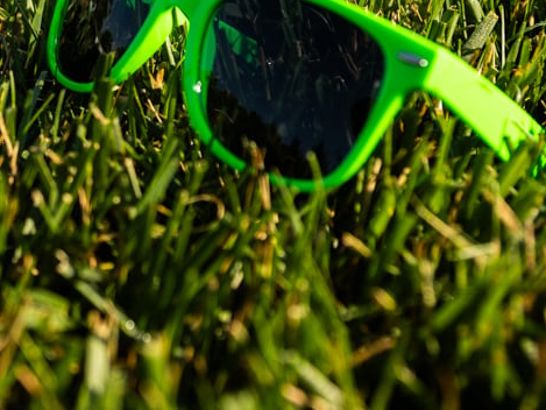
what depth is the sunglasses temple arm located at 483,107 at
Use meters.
0.408 meters
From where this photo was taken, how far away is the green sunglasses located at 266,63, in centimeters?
44.7 centimeters
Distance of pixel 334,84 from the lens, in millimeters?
426 millimeters
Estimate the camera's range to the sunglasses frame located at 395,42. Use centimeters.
40.7 centimeters
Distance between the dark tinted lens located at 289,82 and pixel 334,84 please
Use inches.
0.7 inches
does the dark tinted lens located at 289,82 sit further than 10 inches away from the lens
yes
